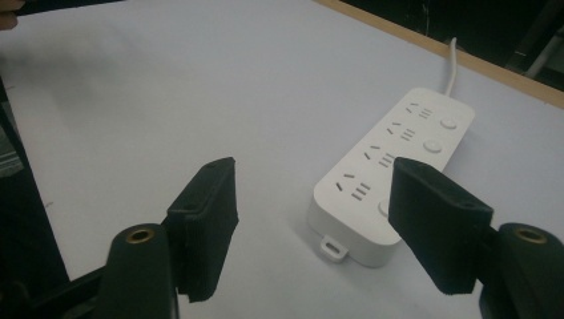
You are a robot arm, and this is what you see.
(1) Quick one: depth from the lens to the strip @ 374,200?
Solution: It's about 20.0 centimetres away.
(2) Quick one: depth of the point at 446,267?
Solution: It's about 7.5 centimetres away.
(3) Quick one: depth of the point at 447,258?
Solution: It's about 7.4 centimetres away.
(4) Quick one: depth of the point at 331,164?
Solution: It's about 26.6 centimetres away.
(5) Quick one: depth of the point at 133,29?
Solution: It's about 43.2 centimetres away.
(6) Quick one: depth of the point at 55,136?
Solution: It's about 26.8 centimetres away.
